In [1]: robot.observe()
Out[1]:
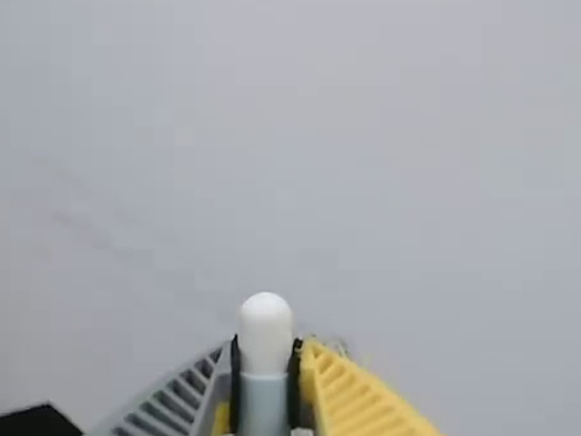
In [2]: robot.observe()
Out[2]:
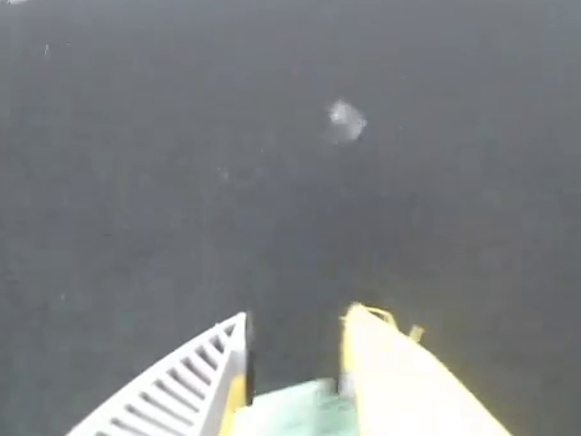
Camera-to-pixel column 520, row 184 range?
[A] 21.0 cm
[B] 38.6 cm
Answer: A
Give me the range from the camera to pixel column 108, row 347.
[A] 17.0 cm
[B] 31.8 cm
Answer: A
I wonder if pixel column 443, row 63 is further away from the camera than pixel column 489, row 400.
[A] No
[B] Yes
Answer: B
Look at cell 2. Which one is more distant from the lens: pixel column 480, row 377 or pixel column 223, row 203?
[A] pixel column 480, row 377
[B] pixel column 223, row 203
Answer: B
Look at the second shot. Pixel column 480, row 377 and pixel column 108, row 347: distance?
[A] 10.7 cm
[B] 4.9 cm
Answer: A
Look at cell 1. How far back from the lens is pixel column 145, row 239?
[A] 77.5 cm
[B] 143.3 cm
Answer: A
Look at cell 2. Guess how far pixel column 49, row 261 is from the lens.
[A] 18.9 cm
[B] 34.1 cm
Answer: A
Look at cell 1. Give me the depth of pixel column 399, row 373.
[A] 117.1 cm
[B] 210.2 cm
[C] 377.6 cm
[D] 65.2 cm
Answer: D
